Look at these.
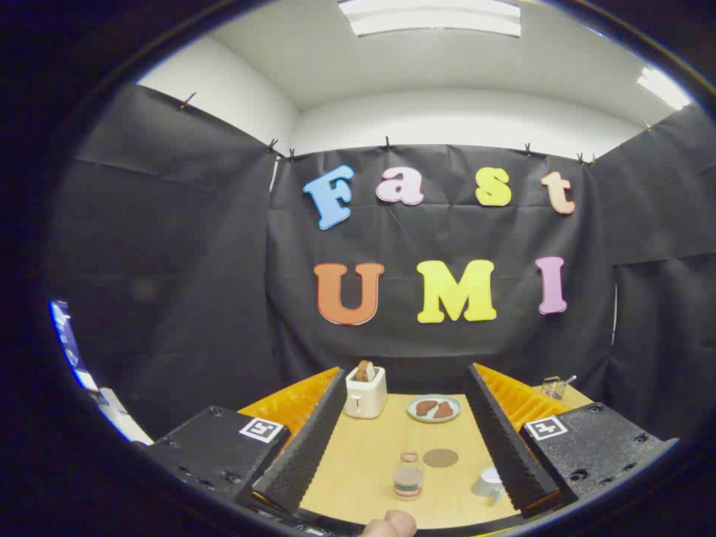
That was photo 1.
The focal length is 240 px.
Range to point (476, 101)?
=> Point (476, 101) sits about 121.5 cm away.
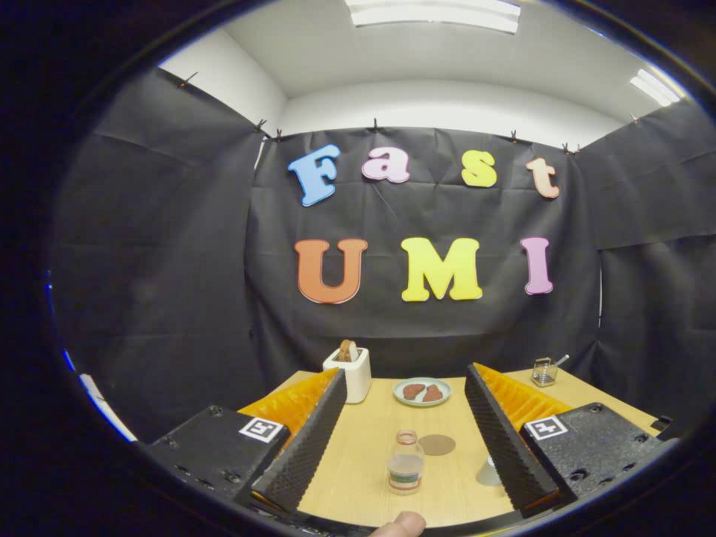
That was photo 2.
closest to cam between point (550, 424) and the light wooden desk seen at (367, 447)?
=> Point (550, 424) sits closer.
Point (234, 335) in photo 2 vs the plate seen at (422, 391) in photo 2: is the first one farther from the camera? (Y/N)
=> Y
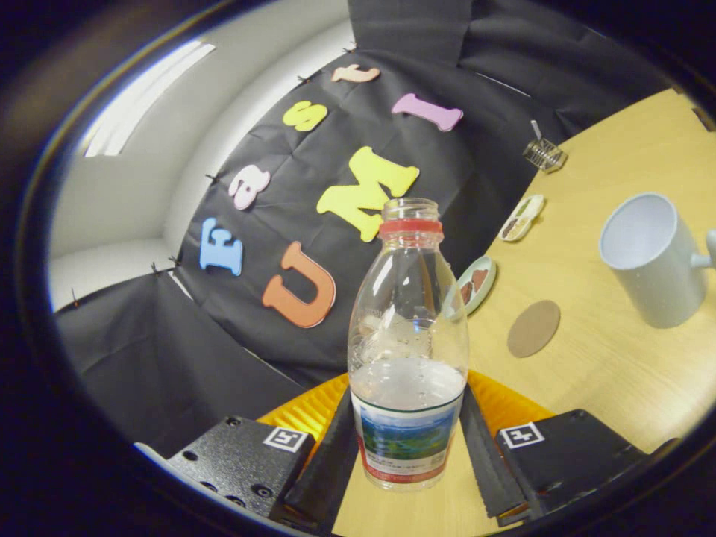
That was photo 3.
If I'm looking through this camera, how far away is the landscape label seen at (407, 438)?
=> Its depth is about 8.6 cm.
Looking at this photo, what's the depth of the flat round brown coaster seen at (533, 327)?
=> 26.3 cm or so.
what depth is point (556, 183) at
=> Point (556, 183) sits about 46.1 cm away.
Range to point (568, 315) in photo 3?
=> Roughly 21.0 cm from the viewpoint.
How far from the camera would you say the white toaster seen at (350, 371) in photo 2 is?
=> Depth: 66.8 cm.
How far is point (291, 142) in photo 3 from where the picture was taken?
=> 98.9 cm or so.
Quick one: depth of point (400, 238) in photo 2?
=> That's 102.5 cm.
